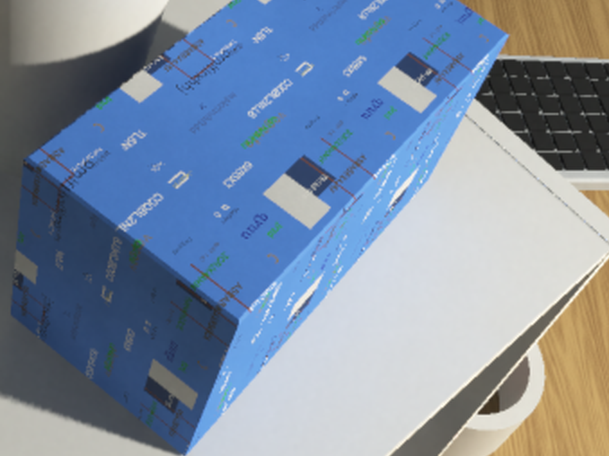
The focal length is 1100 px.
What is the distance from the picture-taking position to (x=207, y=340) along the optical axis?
0.257 m

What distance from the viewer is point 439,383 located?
0.338 meters

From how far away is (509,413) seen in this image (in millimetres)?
655

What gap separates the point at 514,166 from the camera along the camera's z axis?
39.8 cm

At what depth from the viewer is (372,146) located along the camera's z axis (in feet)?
0.935

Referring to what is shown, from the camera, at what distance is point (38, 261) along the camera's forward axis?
28.3 cm
